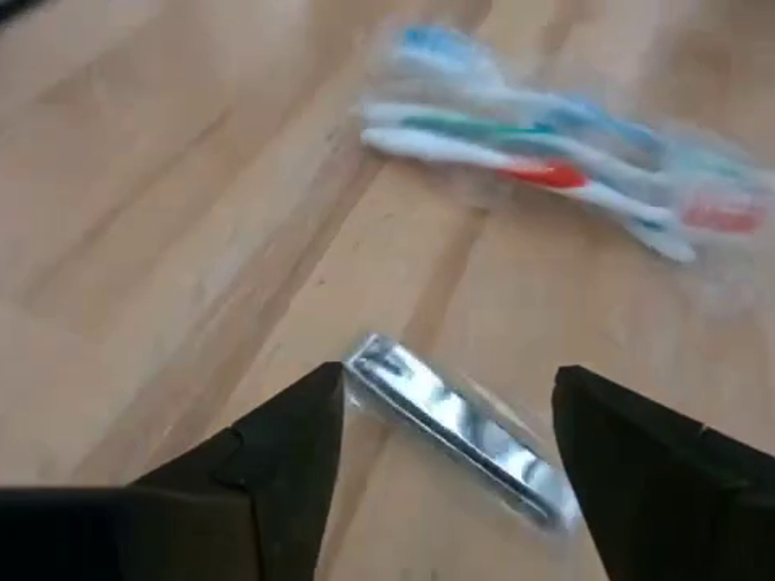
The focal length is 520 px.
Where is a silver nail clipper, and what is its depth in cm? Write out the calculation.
Pixel: (389, 372)
Edges: (359, 345), (570, 511)
Apparent size = sqrt((570 - 359)^2 + (511 - 345)^2) = 268 px
Actual size: about 7.5 cm
Distance from the camera = focal length * actual size / apparent size = 520 * 7.5 / 268 = 14.6 cm
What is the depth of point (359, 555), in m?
0.130
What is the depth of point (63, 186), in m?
0.182
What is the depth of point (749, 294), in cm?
20.1
